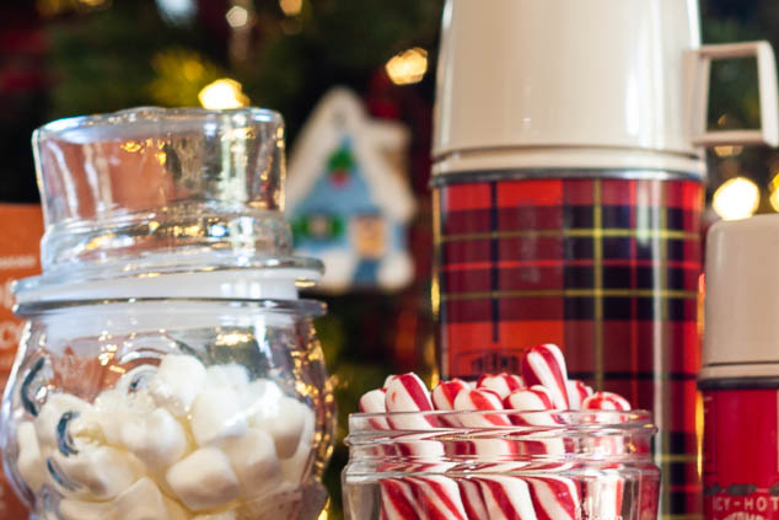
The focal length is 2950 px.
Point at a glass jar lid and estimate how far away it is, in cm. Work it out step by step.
Location: (161, 196)
Edge pixels: (43, 200), (281, 188)
Size in pixels = √((281 − 43)² + (200 − 188)²) = 238 px
Physical size ≈ 7.5 cm
Distance from the camera = focal length × physical size / size in pixels = 2950 × 7.5 / 238 = 93.0 cm
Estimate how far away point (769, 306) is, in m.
0.866
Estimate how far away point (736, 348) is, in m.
0.871
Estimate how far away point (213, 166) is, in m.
0.932
